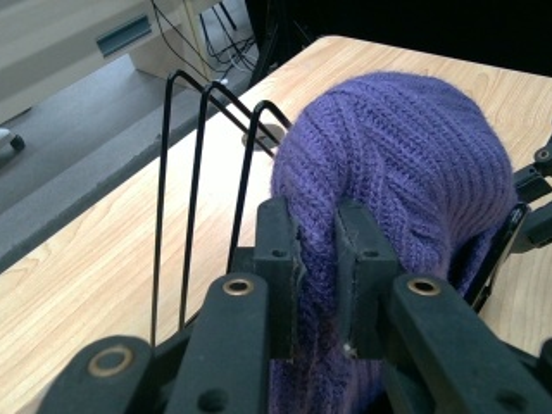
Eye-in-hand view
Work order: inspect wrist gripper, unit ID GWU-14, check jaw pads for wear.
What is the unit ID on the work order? GWU-14
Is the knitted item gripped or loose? gripped between the jaws
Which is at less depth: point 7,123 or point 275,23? Point 275,23.
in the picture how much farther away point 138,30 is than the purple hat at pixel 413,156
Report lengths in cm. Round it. Around 122 centimetres.
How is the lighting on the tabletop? bright and fairly even
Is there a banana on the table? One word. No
